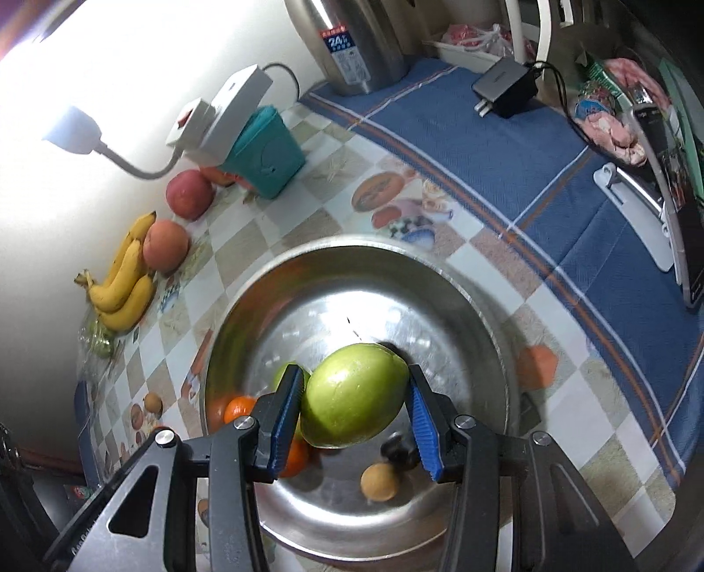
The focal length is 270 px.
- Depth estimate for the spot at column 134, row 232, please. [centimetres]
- 31 cm
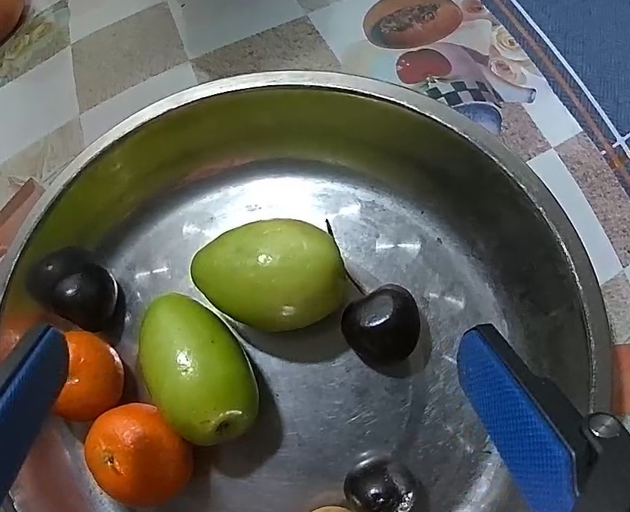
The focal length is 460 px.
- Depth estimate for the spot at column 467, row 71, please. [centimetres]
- 20 cm
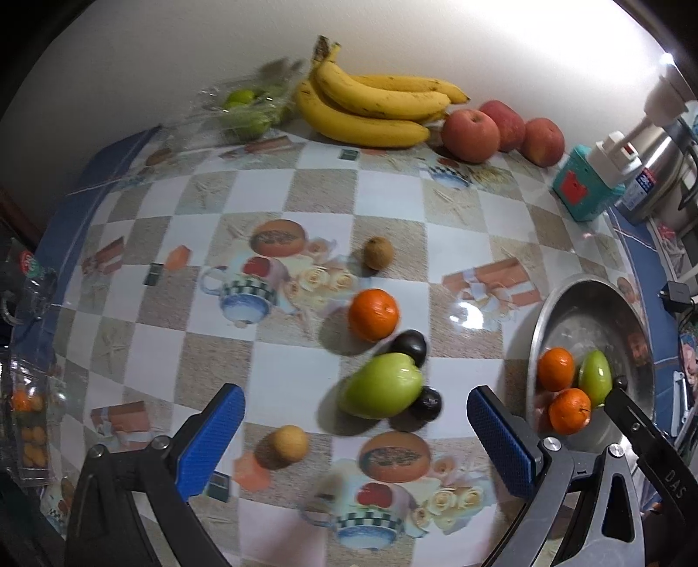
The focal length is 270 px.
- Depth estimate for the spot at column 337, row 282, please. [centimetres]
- 21 cm
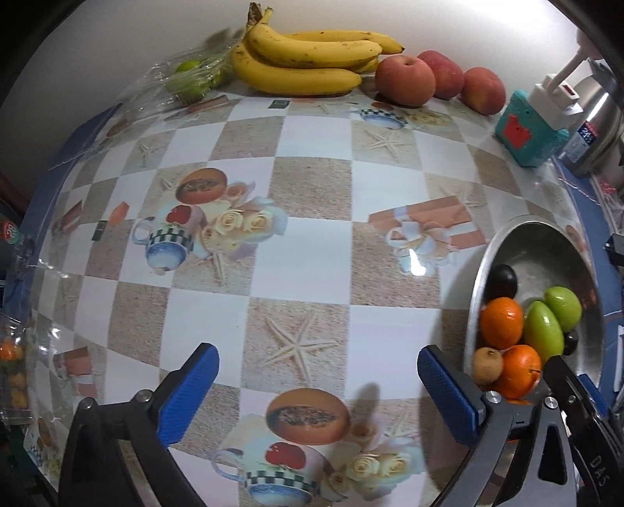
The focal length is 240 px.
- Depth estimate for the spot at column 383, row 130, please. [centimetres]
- 20 cm
